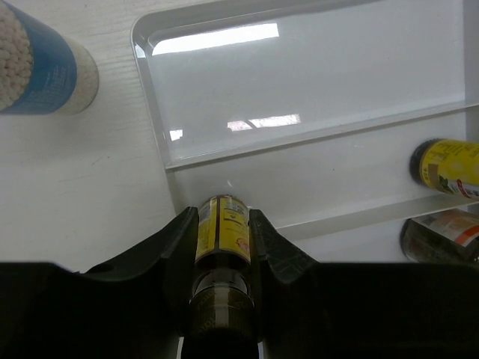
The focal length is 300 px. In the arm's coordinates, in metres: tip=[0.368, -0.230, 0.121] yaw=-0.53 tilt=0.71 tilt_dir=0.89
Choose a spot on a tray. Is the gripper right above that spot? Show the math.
Tray: at (295, 108)
Where the gripper would land: (212, 179)
Error right in the picture ≈ 0.069 m
Error up in the picture ≈ 0.060 m
Picture right, in the arm's axes = (cos(yaw), sin(yaw)) = (cos(-0.53), sin(-0.53)) = (0.863, -0.506)
Picture up, in the arm's axes = (-sin(yaw), cos(yaw)) = (0.506, 0.863)
Move = error right · picture right + error up · picture up = 0.069 · (0.863, -0.506) + 0.060 · (0.506, 0.863) = (0.090, 0.017) m
Target = tip + move = (0.368, -0.230) + (0.090, 0.017) = (0.458, -0.213) m
Distance to move = √(0.090² + 0.017²) = 0.092 m
Lined up (within 0.02 m)? 0.092 ≥ 0.02, so no
